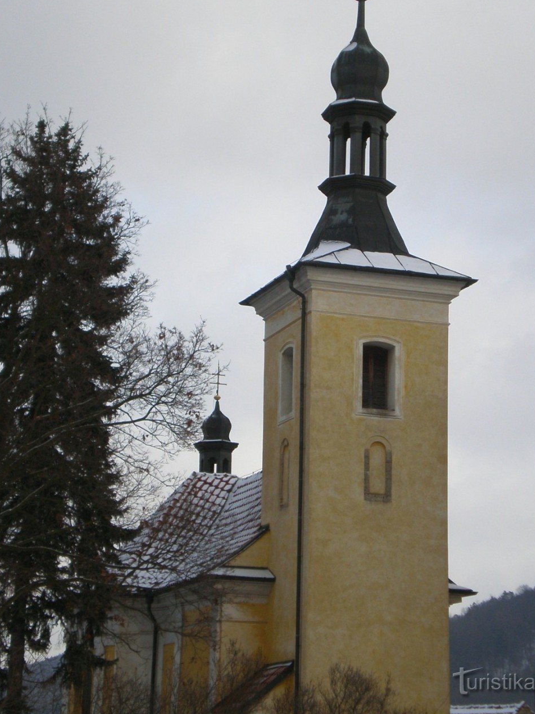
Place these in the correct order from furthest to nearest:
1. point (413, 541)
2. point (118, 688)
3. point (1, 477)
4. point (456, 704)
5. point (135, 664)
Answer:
point (456, 704) > point (135, 664) > point (413, 541) > point (118, 688) > point (1, 477)

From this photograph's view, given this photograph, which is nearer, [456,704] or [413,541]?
[413,541]

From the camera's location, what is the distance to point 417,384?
2647 centimetres

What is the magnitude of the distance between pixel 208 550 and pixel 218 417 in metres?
18.6

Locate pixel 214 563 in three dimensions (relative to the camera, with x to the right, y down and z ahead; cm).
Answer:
(-82, 318, 2137)

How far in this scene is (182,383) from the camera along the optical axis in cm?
1892

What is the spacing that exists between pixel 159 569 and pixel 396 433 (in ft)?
26.8

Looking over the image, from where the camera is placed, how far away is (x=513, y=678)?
32136mm

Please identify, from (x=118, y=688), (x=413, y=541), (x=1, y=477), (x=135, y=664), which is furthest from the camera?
(x=135, y=664)

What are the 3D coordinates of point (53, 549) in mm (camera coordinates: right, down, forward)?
(-2725, 2447, 17660)

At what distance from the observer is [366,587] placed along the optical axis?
25.0 m

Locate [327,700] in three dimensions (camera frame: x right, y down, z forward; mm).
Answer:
(957, 5515, 22296)

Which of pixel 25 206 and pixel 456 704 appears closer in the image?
pixel 25 206

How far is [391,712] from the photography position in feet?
76.4

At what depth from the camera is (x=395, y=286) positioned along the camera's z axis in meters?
26.5

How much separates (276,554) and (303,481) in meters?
1.85

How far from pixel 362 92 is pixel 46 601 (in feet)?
44.5

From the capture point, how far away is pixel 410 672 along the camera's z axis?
81.3 ft

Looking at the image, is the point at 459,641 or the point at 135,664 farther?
the point at 459,641

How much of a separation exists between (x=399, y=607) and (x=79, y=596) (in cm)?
802

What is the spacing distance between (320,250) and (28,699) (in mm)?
11093

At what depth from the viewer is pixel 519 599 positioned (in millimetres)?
59352

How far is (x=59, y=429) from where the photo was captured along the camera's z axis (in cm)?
1776
